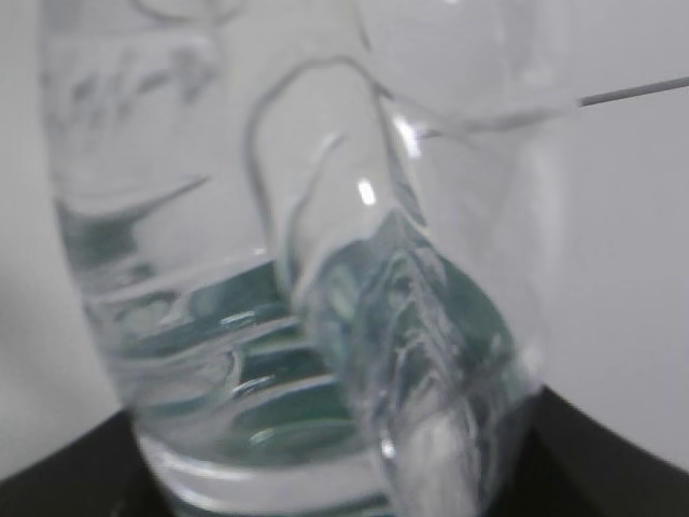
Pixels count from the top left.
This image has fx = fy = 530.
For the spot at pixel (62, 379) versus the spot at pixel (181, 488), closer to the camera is the spot at pixel (181, 488).
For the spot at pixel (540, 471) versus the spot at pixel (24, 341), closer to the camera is the spot at pixel (540, 471).
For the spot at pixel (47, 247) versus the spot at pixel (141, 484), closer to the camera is the spot at pixel (141, 484).
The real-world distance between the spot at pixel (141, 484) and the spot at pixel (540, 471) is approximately two inches.
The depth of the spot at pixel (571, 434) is three inches.
